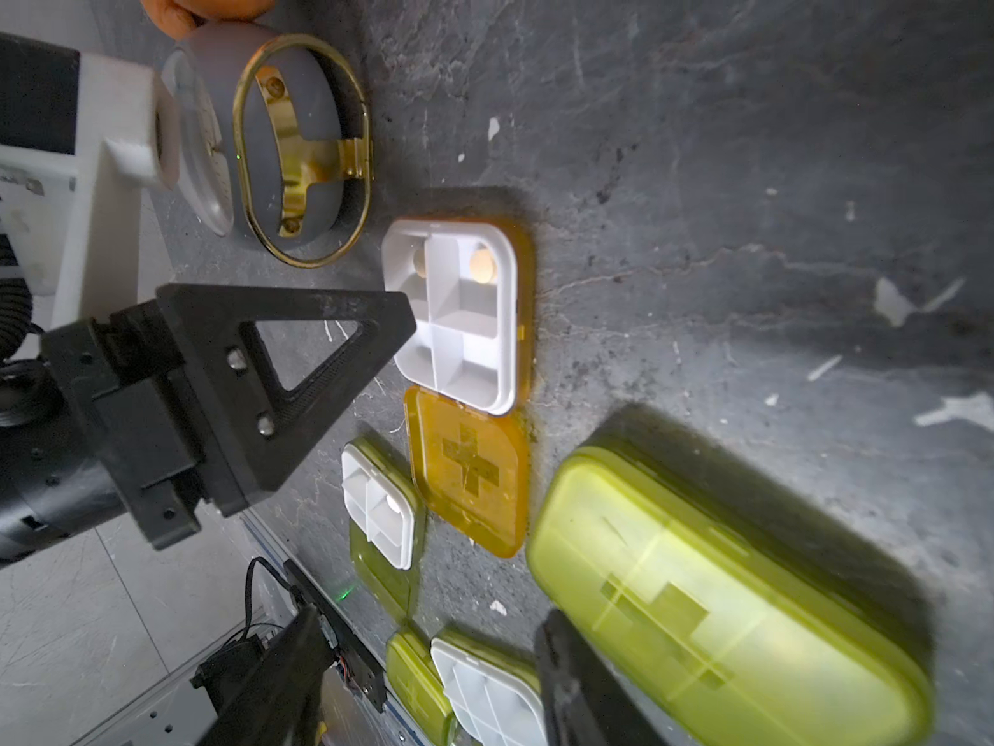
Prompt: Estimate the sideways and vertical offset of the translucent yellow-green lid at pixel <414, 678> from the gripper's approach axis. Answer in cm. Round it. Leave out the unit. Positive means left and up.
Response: 2, -23

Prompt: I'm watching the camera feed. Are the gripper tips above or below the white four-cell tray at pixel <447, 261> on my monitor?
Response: Below.

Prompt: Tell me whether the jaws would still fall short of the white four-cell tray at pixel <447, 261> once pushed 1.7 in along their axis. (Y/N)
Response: Y.

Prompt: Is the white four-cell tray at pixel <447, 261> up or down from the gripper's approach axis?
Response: up

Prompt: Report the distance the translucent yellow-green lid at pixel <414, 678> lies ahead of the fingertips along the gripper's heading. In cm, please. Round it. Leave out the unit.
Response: 13

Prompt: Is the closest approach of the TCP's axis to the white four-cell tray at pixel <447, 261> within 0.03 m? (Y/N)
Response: N.

